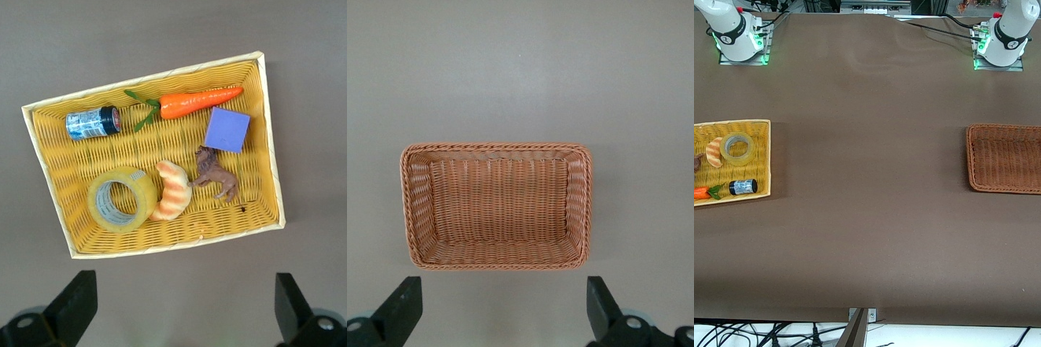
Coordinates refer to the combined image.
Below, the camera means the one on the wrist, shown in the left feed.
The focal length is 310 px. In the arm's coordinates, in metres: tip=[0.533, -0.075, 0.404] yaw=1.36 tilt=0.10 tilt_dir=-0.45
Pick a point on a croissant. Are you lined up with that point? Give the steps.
Croissant: at (173, 190)
Where the gripper would land: (205, 158)
Offset right in the picture ≈ -0.057 m
Offset up in the picture ≈ -0.057 m
Picture right, in the arm's axes = (cos(yaw), sin(yaw)) = (cos(1.36), sin(1.36)) = (0.209, 0.978)
Picture up, in the arm's axes = (-sin(yaw), cos(yaw)) = (-0.978, 0.209)
Move = offset right * picture right + offset up * picture up = -0.057 * (0.209, 0.978) + (-0.057) * (-0.978, 0.209) = (0.044, -0.068) m
Target = tip + move = (0.533, -0.075) + (0.044, -0.068) = (0.577, -0.143) m
Length of the move = sqrt(0.044^2 + (-0.068)^2) = 0.081 m
Lined up (within 0.02 m)? 0.081 >= 0.02, so no
